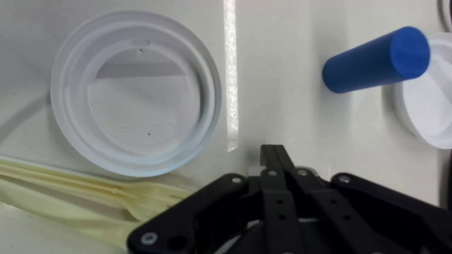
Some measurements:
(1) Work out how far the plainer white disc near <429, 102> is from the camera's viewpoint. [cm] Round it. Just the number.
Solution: 22
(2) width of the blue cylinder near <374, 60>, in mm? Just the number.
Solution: 28
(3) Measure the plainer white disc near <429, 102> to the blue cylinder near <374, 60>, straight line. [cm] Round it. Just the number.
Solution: 11
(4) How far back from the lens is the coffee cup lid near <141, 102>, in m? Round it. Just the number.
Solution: 0.17
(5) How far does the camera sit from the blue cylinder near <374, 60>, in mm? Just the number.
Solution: 151
